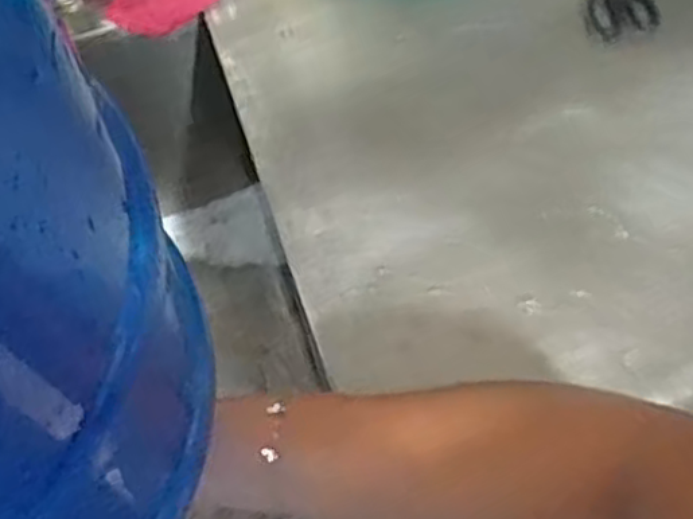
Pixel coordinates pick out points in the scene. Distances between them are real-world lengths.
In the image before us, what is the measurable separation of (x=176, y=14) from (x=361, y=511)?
453 millimetres

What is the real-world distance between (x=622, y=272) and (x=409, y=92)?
8.99 inches

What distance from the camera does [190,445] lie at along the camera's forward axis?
39.0 centimetres

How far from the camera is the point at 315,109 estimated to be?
721 millimetres

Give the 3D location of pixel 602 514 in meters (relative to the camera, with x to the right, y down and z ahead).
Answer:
(0.112, 0.109, 0.399)

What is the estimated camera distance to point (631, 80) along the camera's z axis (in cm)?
69.6

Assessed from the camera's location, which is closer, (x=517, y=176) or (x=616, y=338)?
(x=616, y=338)

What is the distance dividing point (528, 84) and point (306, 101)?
0.609 feet

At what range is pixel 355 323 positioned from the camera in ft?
2.024

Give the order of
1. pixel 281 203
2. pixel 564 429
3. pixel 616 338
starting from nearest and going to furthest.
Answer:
pixel 564 429, pixel 616 338, pixel 281 203

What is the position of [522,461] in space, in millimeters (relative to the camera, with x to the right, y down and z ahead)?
(79, 89, 408)

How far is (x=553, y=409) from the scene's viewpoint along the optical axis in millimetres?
405

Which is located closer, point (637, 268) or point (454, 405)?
point (454, 405)

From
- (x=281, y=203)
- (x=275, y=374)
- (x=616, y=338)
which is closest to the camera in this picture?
(x=616, y=338)

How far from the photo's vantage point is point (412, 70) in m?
0.730

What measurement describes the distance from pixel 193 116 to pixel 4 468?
1.794 feet

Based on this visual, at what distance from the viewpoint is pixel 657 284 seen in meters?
0.616

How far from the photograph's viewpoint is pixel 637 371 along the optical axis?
597mm

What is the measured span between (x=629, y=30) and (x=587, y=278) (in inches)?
8.89

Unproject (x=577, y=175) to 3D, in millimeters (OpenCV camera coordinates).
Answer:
(176, -65, 661)

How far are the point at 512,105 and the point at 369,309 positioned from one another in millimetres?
218

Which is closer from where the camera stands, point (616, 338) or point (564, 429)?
point (564, 429)

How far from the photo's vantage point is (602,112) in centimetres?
68.7
